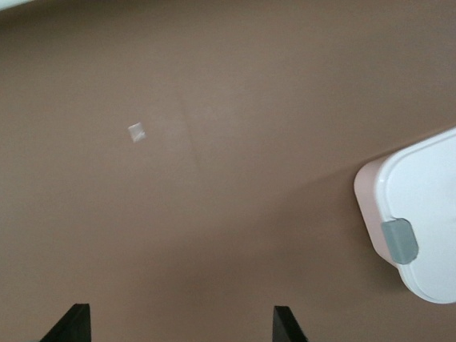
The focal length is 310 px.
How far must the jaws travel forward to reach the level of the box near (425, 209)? 0.275 meters
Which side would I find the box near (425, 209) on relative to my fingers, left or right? right
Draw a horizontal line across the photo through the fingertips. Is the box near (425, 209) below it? no
